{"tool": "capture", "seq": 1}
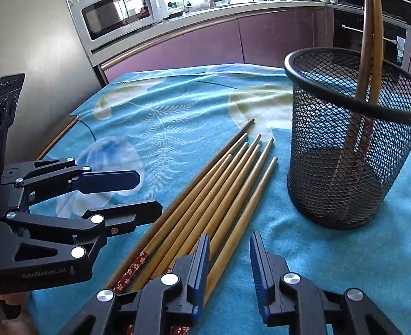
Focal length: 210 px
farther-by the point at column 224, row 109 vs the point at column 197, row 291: 18.2 cm
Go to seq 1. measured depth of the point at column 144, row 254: 14.1 cm
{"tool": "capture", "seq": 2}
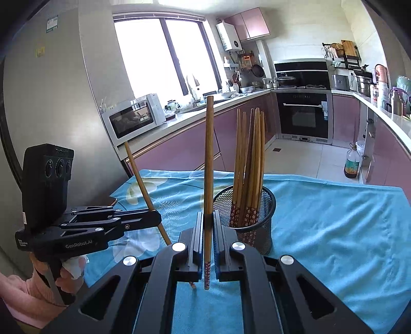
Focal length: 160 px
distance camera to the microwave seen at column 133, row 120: 91.9 cm
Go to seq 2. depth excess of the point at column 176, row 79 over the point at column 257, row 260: 154.7 cm
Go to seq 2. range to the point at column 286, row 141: 211.5 cm
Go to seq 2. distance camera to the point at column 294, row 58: 167.8 cm
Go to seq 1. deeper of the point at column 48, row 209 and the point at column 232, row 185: The point at column 48, row 209
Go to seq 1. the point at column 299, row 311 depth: 5.2 cm
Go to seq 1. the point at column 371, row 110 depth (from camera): 6.0 cm
